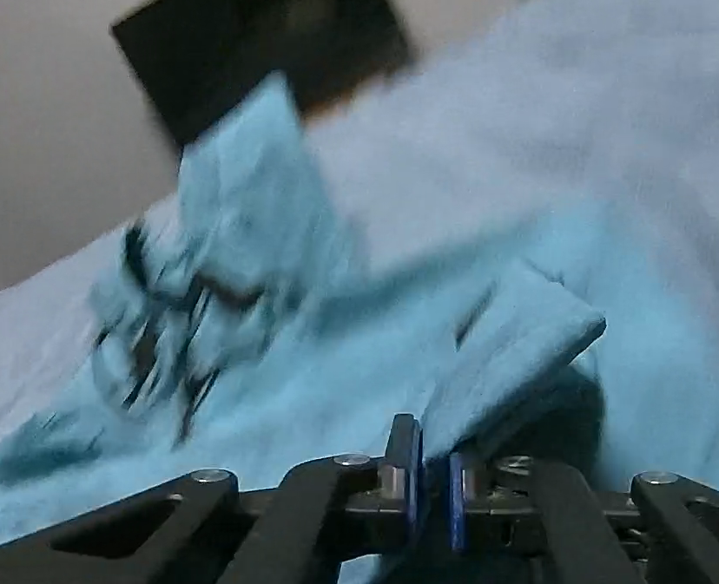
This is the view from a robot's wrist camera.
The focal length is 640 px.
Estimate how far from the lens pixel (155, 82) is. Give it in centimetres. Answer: about 193.8 centimetres
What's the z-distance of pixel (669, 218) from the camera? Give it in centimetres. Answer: about 35.4 centimetres
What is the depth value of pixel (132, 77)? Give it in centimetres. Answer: about 208.4 centimetres
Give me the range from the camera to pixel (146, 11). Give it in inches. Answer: about 72.5 inches
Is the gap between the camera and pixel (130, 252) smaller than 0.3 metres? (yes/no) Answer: no
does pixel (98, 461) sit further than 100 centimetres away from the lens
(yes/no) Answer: no
